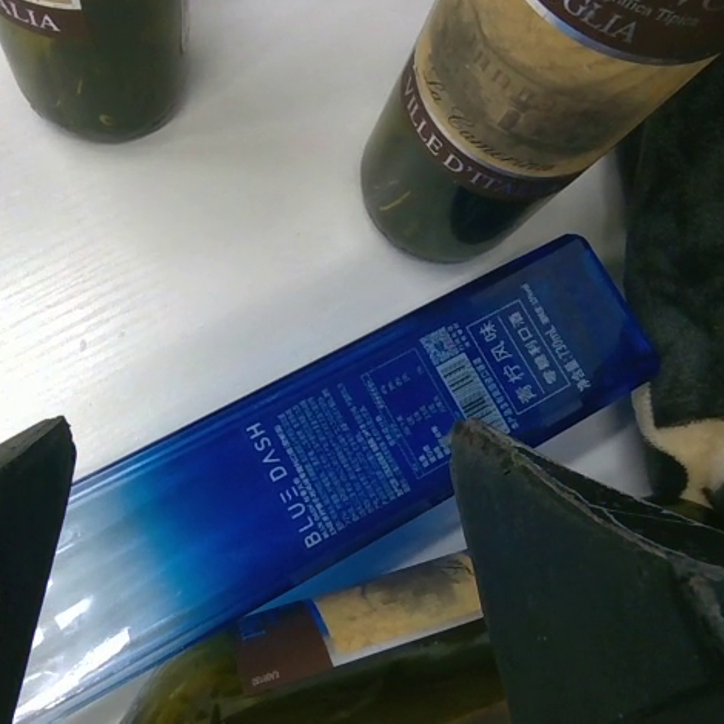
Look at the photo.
If this photo were rotated 90 degrees counterclockwise, would the blue bottle at <239, 504> end up below or above the green wine bottle at <90, 37>?
Answer: Above.
If I exchange the positions of the blue bottle at <239, 504> and the green wine bottle at <90, 37>, which way does the blue bottle at <239, 504> travel in this photo, left or right?
Answer: Left.
If rows were numbered upward starting from the bottom edge, which of the green wine bottle at <90, 37> or the blue bottle at <239, 504> would be in a higher-numbered row?
Answer: The green wine bottle.
